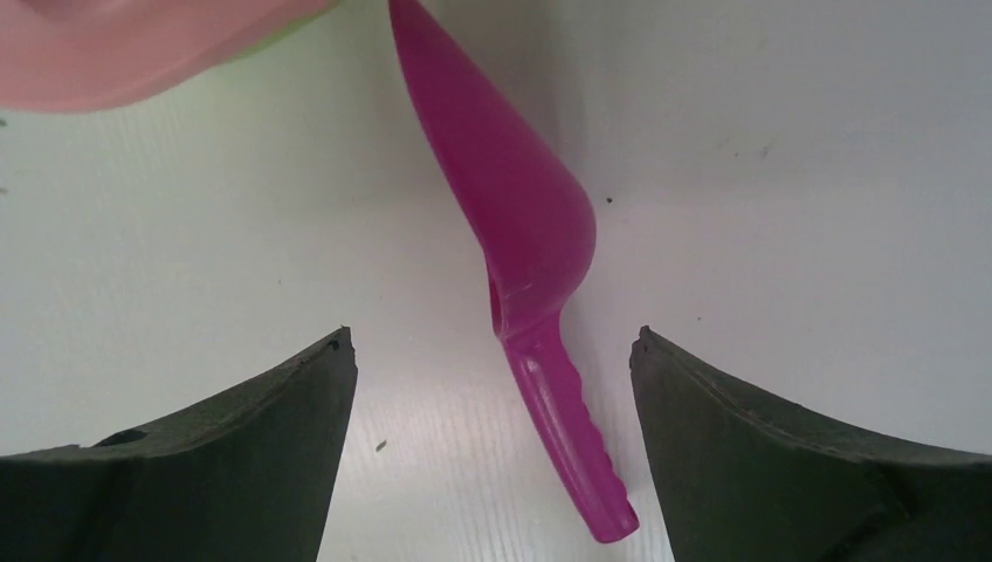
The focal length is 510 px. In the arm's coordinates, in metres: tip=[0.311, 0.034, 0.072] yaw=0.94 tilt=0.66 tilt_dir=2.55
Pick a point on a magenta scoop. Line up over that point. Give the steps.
Magenta scoop: pixel (525, 204)
Where the gripper would land: (496, 320)
Gap right in the image ≈ 0.009 m
Gap up in the image ≈ 0.037 m
Image right, in the arm's axes = (cos(yaw), sin(yaw)) = (cos(0.94), sin(0.94)) = (0.590, 0.808)
Image up, in the arm's axes = (-sin(yaw), cos(yaw)) = (-0.808, 0.590)
Move = gap right * image right + gap up * image up = 0.009 * (0.590, 0.808) + 0.037 * (-0.808, 0.590) = (-0.025, 0.029) m
New position = tip + move = (0.311, 0.034) + (-0.025, 0.029) = (0.286, 0.063) m
Length of the move = sqrt((-0.025)^2 + 0.029^2) = 0.038 m
Lined up to begin with (within 0.02 m)? 0.038 >= 0.02, so no
